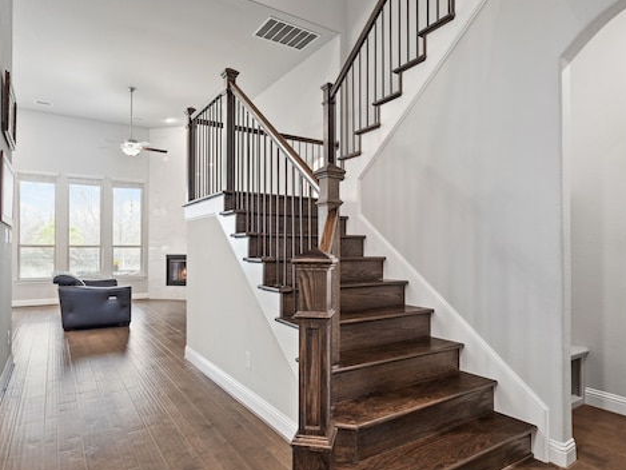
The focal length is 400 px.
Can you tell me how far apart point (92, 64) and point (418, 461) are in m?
6.79

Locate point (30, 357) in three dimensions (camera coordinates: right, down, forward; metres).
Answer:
(-3.04, 1.32, 4.40)

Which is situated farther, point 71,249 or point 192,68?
point 71,249

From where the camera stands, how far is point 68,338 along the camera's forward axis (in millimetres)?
5323

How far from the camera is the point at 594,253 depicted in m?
3.03

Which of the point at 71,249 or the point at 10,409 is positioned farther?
the point at 71,249

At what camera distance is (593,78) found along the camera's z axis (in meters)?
3.05

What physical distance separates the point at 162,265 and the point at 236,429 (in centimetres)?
732

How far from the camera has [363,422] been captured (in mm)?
1947

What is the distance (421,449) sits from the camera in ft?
6.75

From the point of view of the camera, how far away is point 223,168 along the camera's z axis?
397 cm

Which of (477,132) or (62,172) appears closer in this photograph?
(477,132)

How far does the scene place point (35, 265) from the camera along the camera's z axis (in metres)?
8.41

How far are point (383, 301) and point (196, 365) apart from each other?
2093 mm

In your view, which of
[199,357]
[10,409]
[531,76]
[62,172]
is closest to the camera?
[531,76]

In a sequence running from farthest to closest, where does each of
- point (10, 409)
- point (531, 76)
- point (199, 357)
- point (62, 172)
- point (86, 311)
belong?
point (62, 172), point (86, 311), point (199, 357), point (10, 409), point (531, 76)

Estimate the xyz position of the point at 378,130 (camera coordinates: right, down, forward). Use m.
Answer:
(0.57, -0.92, 3.54)

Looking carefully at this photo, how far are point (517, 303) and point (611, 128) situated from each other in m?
1.60

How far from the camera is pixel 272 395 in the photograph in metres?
2.74

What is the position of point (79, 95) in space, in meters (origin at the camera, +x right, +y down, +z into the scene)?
(-4.25, -2.54, 7.48)

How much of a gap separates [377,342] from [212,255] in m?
1.80

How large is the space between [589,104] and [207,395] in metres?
3.76

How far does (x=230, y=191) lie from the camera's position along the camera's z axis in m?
3.43
